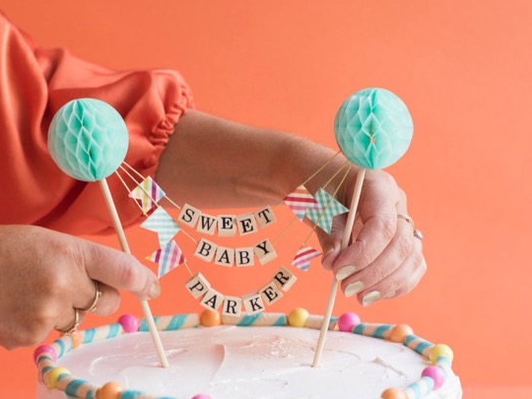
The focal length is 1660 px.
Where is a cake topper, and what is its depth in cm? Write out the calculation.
Pixel: (367, 150)
Endpoints: (314, 365), (383, 91)
Span in pixels = sqrt((383 - 314)^2 + (365 - 91)^2) = 283 px
True span: about 15.2 cm
Depth = focal length * true span / span in pixels = 1660 * 15.2 / 283 = 89.2 cm
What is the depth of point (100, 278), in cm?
91.3
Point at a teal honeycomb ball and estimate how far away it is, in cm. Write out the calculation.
Pixel: (88, 139)
Endpoints: (73, 99), (101, 178)
Span in pixels = sqrt((101 - 73)^2 + (178 - 99)^2) = 84 px
True span: about 4.6 cm
Depth = focal length * true span / span in pixels = 1660 * 4.6 / 84 = 90.9 cm
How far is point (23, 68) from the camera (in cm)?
114.1
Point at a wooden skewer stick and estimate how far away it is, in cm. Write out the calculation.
Pixel: (336, 282)
Endpoints: (314, 365), (362, 169)
Span in pixels = sqrt((362 - 314)^2 + (365 - 169)^2) = 202 px
True span: about 11.4 cm
Depth = focal length * true span / span in pixels = 1660 * 11.4 / 202 = 93.7 cm
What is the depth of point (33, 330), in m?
0.915
